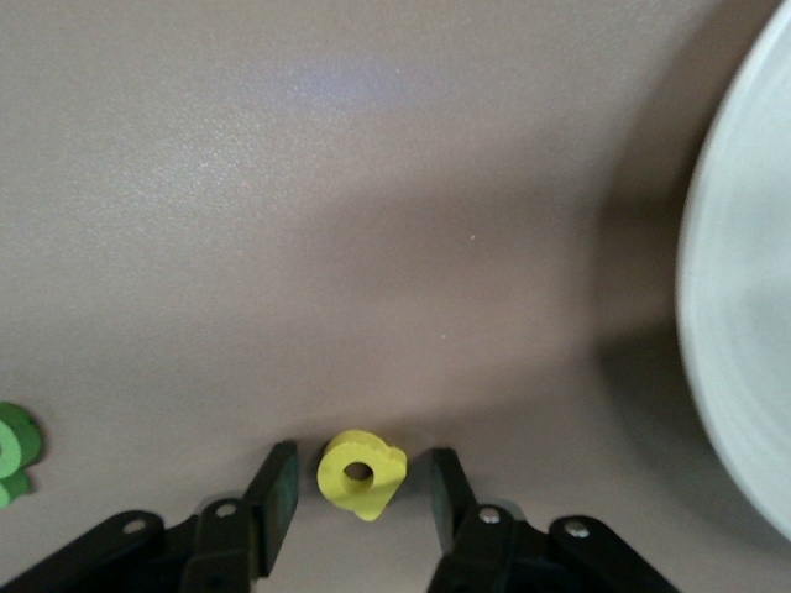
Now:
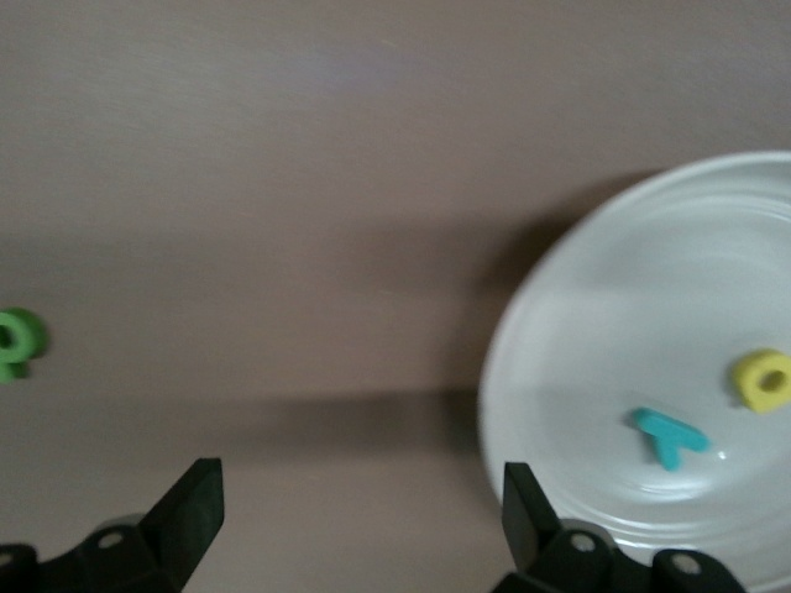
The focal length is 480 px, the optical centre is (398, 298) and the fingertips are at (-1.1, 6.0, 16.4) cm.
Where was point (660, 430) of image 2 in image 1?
out of view
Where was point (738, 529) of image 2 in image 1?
out of view
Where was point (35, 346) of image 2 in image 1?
[28, 448]
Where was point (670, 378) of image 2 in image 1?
out of view
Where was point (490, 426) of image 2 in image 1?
[699, 368]
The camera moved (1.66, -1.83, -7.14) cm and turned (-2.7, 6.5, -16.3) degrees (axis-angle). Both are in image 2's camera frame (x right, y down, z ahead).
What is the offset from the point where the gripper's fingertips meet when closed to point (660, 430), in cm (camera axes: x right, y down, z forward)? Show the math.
In image 1: out of view, so can't triangulate
Depth ≈ 21.4 cm
Right of the camera ≈ 11.8 cm
Down from the camera ≈ 6.0 cm
From the fingertips = (right, down, depth) - fingertips = (11.8, 6.0, 21.4) - (-1.1, 6.0, 16.4) = (12.9, 0.0, 5.0) cm
Would the fingertips close on that exact spot? no
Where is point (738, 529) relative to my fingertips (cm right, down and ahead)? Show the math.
In image 1: out of view, so can't triangulate
Depth ≈ 22.8 cm
Right of the camera ≈ 16.3 cm
Down from the camera ≈ 11.1 cm
From the fingertips = (right, down, depth) - fingertips = (16.3, 11.1, 22.8) - (-1.1, 6.0, 16.4) = (17.4, 5.1, 6.4) cm
Would the fingertips close on that exact spot? no
